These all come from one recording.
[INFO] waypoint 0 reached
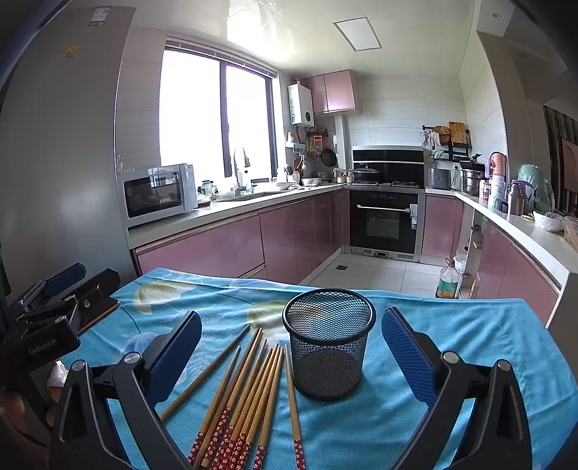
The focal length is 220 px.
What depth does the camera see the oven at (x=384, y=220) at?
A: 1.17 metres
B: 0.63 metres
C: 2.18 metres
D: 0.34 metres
C
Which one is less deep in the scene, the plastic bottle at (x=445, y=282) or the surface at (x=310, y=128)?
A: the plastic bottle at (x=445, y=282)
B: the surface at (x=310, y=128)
A
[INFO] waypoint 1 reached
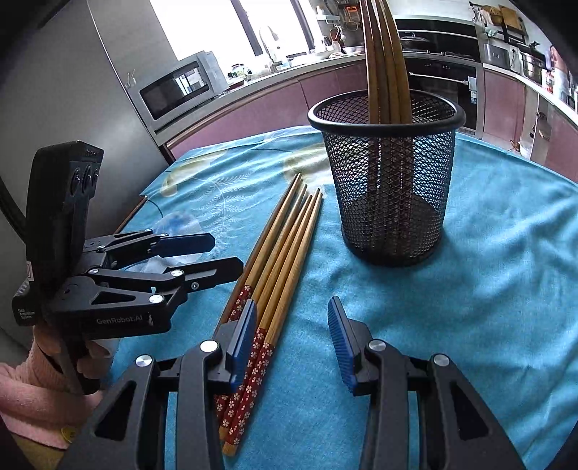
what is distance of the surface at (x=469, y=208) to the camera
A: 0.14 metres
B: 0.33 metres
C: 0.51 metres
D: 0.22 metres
A
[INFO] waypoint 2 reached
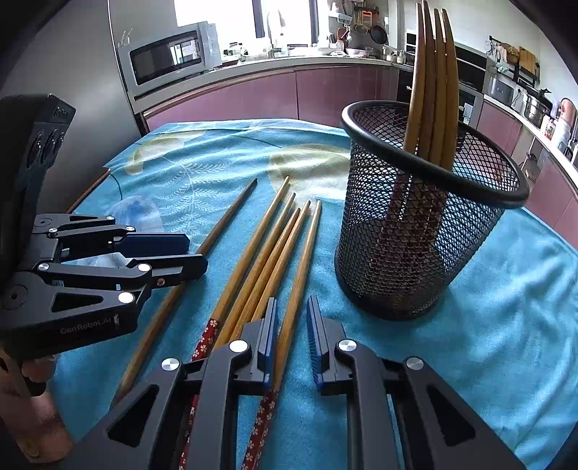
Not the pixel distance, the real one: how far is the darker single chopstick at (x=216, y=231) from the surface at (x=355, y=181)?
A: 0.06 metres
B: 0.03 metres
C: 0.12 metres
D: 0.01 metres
C
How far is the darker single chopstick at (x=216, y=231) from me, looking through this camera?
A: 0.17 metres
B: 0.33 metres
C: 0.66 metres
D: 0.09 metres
A
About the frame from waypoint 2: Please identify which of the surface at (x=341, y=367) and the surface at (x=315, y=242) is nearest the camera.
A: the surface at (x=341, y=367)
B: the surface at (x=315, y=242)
A
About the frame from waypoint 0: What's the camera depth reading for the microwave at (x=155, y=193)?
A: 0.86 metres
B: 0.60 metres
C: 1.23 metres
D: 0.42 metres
A
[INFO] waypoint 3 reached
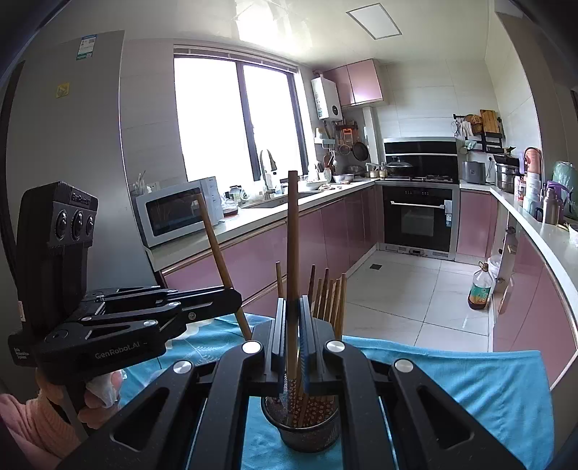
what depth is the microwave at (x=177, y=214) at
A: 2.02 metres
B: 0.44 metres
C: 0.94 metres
C
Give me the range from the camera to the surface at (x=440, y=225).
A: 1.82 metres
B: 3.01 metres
A
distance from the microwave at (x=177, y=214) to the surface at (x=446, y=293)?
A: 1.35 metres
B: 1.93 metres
B
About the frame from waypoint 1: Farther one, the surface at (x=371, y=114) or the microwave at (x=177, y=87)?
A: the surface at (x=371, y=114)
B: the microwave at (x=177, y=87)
B
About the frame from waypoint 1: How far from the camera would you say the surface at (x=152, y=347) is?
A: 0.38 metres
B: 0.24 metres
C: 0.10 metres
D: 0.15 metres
D
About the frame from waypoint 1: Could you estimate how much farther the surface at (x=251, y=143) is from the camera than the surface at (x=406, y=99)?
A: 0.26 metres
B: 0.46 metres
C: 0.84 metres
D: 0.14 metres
A
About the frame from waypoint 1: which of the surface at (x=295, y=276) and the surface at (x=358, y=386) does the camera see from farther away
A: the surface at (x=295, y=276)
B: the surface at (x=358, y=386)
A
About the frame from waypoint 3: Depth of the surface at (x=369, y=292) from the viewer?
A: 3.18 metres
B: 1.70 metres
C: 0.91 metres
B
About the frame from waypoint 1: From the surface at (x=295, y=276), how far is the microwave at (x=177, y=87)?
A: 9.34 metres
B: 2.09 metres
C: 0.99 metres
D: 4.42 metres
C
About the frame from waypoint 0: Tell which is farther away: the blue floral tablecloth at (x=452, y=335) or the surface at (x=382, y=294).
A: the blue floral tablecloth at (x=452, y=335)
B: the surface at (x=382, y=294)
B
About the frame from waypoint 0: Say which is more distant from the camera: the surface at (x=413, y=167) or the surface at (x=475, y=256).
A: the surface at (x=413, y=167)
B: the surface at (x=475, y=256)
A
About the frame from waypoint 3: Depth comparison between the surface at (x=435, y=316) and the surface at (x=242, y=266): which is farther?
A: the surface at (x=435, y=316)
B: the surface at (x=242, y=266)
A
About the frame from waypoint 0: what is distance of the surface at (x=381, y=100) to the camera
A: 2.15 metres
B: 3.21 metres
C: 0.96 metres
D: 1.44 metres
A
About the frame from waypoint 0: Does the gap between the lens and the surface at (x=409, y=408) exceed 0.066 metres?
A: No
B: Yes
B
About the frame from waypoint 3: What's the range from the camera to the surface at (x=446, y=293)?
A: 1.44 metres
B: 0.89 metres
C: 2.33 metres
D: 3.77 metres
A
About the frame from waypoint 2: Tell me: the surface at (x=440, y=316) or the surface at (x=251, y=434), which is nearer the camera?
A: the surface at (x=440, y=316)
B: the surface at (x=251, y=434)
B
